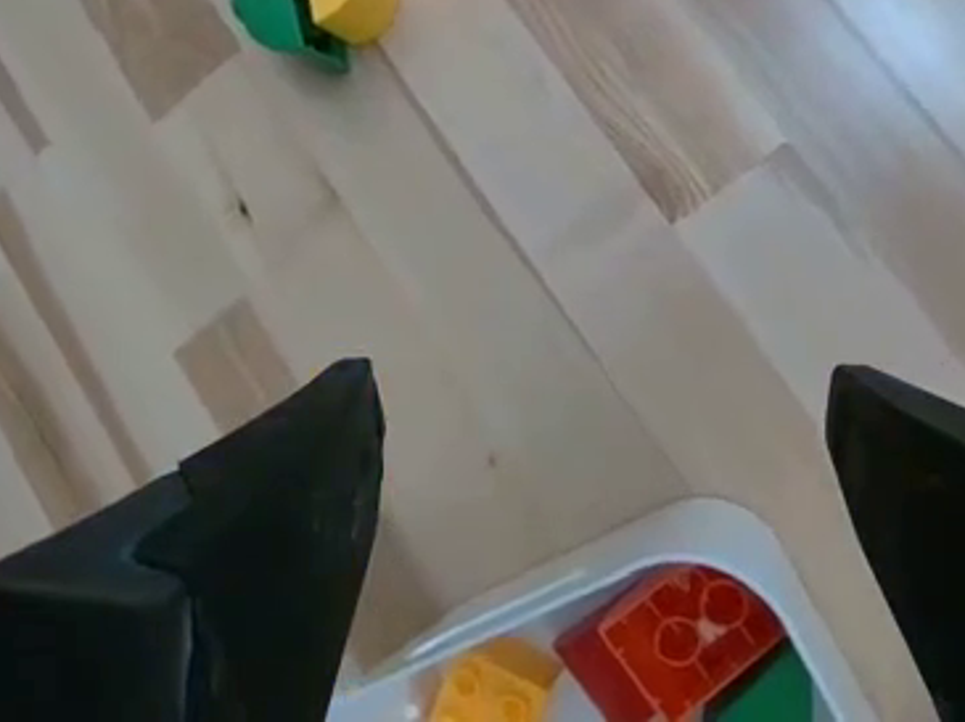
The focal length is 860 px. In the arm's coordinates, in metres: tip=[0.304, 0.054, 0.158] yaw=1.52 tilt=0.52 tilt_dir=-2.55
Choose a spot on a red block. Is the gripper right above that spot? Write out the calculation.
Red block: pixel (654, 657)
Going straight down, the gripper lands at: (747, 339)
Gap right in the picture ≈ -0.023 m
Gap up in the picture ≈ -0.089 m
Picture right, in the arm's axes = (cos(yaw), sin(yaw)) = (cos(1.52), sin(1.52)) = (0.051, 0.999)
Picture up, in the arm's axes = (-sin(yaw), cos(yaw)) = (-0.999, 0.051)
Move = gap right × picture right + gap up × picture up = -0.023 × (0.051, 0.999) + (-0.089) × (-0.999, 0.051) = (0.088, -0.028) m
Target = tip + move = (0.304, 0.054) + (0.088, -0.028) = (0.392, 0.026) m
Distance to move = √(0.088² + (-0.028)²) = 0.092 m
Lined up (within 0.02 m)? 0.092 ≥ 0.02, so no
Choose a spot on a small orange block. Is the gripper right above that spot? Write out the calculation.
Small orange block: pixel (495, 670)
Going straight down, the gripper lands at: (747, 339)
Gap right in the picture ≈ -0.075 m
Gap up in the picture ≈ -0.102 m
Picture right, in the arm's axes = (cos(yaw), sin(yaw)) = (cos(1.52), sin(1.52)) = (0.051, 0.999)
Picture up, in the arm's axes = (-sin(yaw), cos(yaw)) = (-0.999, 0.051)
Move = gap right × picture right + gap up × picture up = -0.075 × (0.051, 0.999) + (-0.102) × (-0.999, 0.051) = (0.098, -0.080) m
Target = tip + move = (0.304, 0.054) + (0.098, -0.080) = (0.402, -0.026) m
Distance to move = √(0.098² + (-0.080)²) = 0.127 m
Lined up (within 0.02 m)? 0.127 ≥ 0.02, so no
